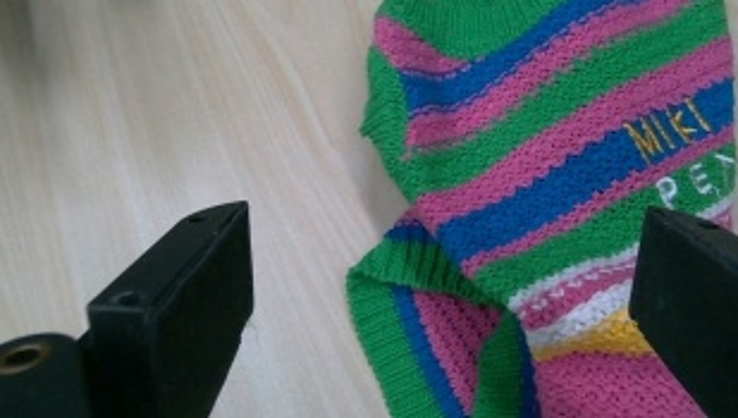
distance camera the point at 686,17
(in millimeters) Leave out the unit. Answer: 184
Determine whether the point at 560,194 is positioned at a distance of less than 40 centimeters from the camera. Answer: yes
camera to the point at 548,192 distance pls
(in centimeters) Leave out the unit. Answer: 16.6
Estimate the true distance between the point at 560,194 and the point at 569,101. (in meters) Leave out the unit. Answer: 0.033
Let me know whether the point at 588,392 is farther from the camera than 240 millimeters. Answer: no
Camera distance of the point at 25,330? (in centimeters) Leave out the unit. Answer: 22.2
